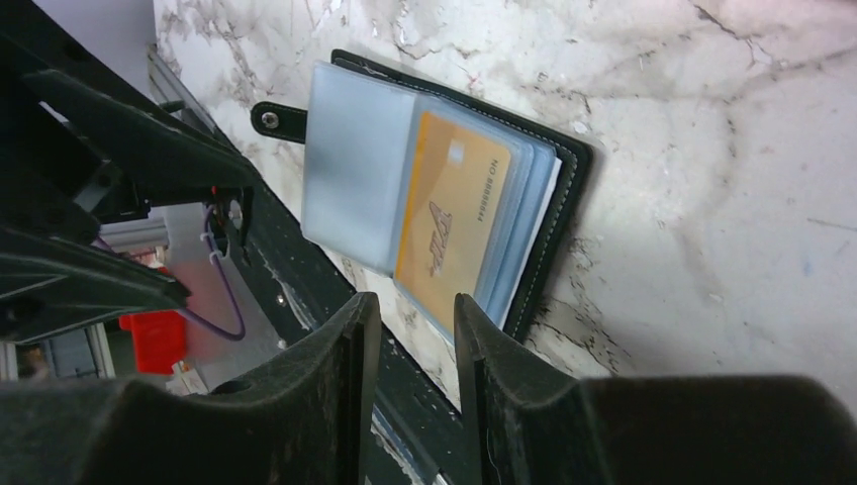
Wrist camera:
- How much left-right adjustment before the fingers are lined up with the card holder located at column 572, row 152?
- Right 51 millimetres
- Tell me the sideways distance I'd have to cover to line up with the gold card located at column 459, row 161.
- Right 16 millimetres
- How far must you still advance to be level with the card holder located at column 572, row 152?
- 33 millimetres
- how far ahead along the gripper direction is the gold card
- 55 millimetres
